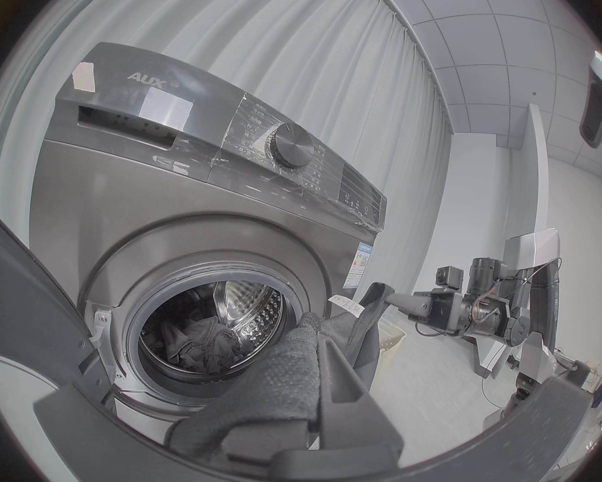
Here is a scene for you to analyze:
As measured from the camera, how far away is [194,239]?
0.189 metres

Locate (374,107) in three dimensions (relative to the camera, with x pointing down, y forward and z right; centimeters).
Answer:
(-82.4, 85.1, 43.8)

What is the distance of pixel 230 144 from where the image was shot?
0.167 metres

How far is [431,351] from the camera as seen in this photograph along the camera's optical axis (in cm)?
121.5

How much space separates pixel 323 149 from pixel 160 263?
274mm

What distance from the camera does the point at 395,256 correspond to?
1470mm

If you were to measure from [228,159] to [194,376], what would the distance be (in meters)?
0.427

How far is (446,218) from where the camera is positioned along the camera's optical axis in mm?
1865

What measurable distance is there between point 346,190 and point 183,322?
0.560 m

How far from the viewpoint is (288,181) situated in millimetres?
221

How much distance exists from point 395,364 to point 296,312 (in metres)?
1.211

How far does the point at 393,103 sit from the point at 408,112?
0.262 m

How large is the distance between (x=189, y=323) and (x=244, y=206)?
452 mm

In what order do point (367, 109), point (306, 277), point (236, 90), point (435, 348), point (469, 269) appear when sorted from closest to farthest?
point (236, 90), point (306, 277), point (367, 109), point (435, 348), point (469, 269)

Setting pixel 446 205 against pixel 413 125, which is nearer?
pixel 413 125

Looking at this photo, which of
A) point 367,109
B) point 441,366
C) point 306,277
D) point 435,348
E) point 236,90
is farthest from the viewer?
point 435,348

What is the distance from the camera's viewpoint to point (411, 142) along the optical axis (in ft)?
3.830

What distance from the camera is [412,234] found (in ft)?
5.130

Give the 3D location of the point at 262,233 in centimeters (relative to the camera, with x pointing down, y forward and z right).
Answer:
(-1.1, 23.7, -5.3)

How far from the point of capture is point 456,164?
178.7cm

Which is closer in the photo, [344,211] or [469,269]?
[344,211]

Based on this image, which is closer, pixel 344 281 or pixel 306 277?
pixel 306 277

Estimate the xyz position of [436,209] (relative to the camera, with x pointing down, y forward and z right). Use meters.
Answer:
(-0.419, 1.870, 1.760)
